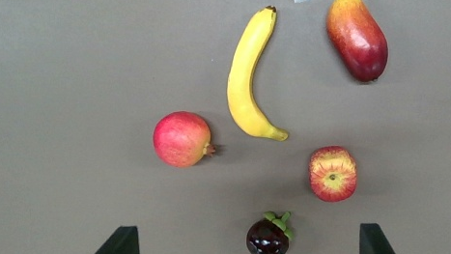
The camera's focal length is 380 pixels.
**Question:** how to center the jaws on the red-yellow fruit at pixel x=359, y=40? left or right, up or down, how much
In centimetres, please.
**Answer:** Right 11.7 cm, up 10.1 cm.

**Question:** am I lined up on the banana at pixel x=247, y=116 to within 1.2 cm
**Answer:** No.

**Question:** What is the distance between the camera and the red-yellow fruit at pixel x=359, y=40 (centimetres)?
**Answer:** Approx. 47.7 cm.

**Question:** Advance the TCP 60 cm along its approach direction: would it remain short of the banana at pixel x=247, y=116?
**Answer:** No.

